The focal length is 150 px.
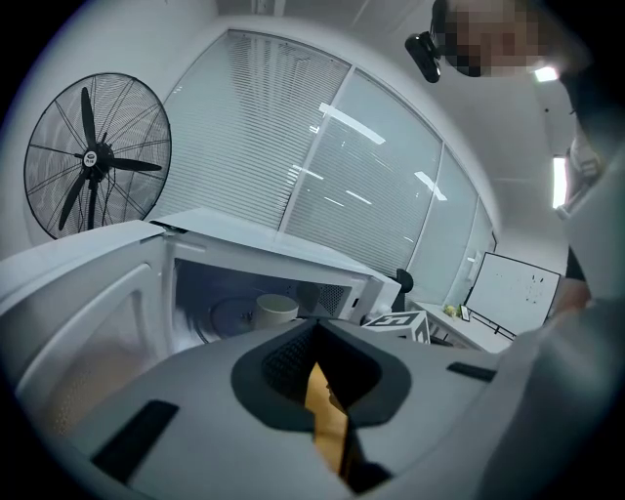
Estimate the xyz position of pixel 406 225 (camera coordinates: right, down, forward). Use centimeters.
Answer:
(73.9, -19.5, 106.2)

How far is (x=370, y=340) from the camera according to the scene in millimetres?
69

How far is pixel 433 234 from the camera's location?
1.173 m

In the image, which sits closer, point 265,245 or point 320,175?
point 265,245

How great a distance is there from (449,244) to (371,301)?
1.719 metres

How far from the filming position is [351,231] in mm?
947

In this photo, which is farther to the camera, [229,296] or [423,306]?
[423,306]

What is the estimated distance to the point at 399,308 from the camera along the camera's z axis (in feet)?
3.310

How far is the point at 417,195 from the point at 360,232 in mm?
638

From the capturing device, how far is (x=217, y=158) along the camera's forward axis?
2.155ft

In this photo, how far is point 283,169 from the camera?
0.768m

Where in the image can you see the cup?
[275,309]

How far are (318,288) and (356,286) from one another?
0.352 ft

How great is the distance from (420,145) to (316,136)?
0.945 m

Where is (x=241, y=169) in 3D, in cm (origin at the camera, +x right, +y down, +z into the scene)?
(-40.1, -44.3, 71.0)

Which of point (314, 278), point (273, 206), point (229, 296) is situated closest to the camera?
point (314, 278)

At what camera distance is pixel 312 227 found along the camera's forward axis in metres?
0.876

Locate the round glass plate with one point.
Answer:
(226, 317)

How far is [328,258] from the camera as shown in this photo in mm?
275
